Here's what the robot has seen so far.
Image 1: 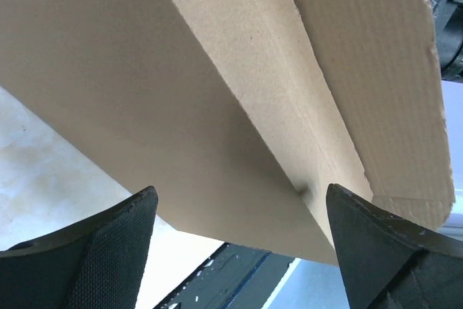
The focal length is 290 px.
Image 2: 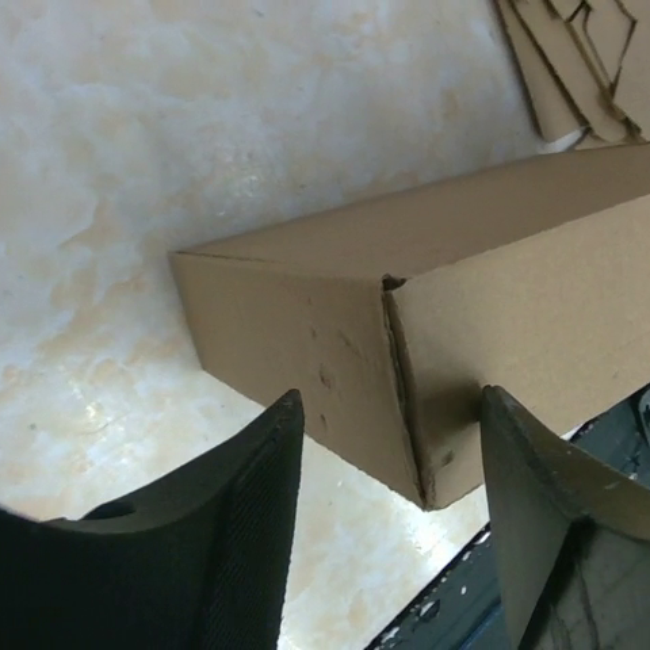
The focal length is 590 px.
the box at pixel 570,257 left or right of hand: right
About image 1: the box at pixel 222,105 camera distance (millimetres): 115
